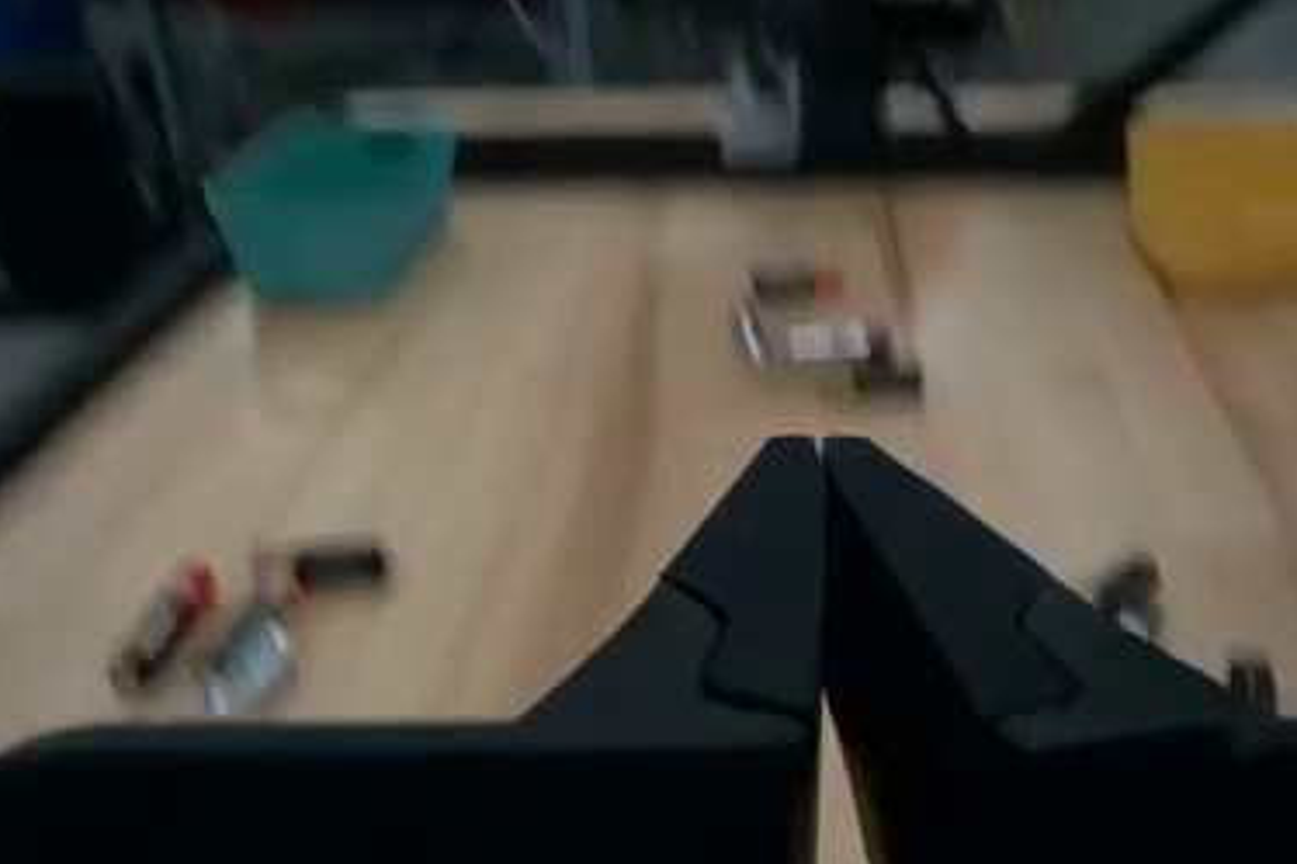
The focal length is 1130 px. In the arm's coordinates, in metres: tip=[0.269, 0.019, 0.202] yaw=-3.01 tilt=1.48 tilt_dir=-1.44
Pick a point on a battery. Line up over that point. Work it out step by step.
Battery: pixel (185, 602)
Spot straight below the gripper: below the picture
Error right in the picture ≈ -0.199 m
Error up in the picture ≈ 0.217 m
Picture right, in the arm's axes = (cos(yaw), sin(yaw)) = (cos(-3.01), sin(-3.01)) = (-0.991, -0.131)
Picture up, in the arm's axes = (-sin(yaw), cos(yaw)) = (0.131, -0.991)
Move = error right × picture right + error up × picture up = -0.199 × (-0.991, -0.131) + 0.217 × (0.131, -0.991) = (0.226, -0.189) m
Target = tip + move = (0.269, 0.019) + (0.226, -0.189) = (0.495, -0.170) m
Length of the move = √(0.226² + (-0.189)²) = 0.295 m
Lined up to begin with (within 0.02 m)? 0.295 ≥ 0.02, so no
